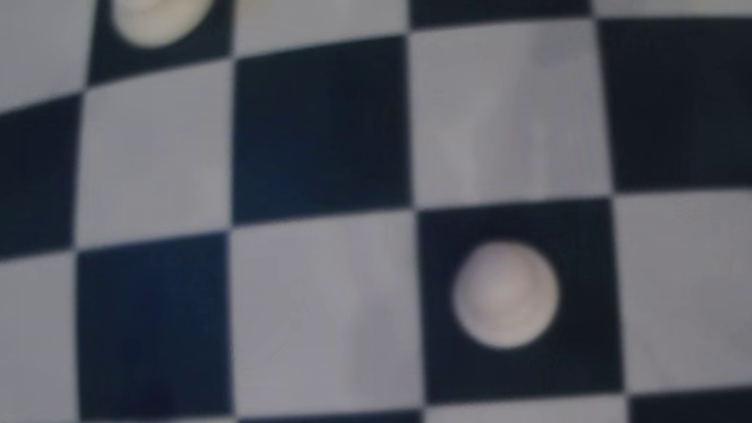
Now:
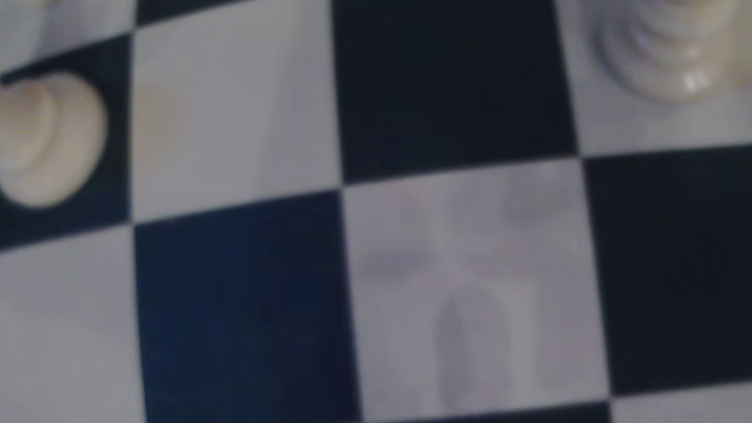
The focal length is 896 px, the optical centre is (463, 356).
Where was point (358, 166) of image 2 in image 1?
[422, 18]
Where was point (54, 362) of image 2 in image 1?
[155, 167]
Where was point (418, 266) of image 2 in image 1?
[467, 90]
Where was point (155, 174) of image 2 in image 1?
[256, 21]
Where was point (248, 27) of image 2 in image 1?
out of view
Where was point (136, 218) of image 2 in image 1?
[237, 54]
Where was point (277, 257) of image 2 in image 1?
[354, 82]
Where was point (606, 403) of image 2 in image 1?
[613, 198]
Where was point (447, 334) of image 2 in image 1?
[488, 140]
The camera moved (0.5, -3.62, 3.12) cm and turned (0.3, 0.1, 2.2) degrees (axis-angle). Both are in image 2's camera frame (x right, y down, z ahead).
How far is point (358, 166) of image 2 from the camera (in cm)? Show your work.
Same point in image 1: (422, 18)
Lens distortion: too large to triangulate
Estimated depth ~ 13.3 cm
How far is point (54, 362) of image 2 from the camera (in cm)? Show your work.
Same point in image 1: (155, 167)
Lens distortion: too large to triangulate
Estimated depth ~ 13.7 cm
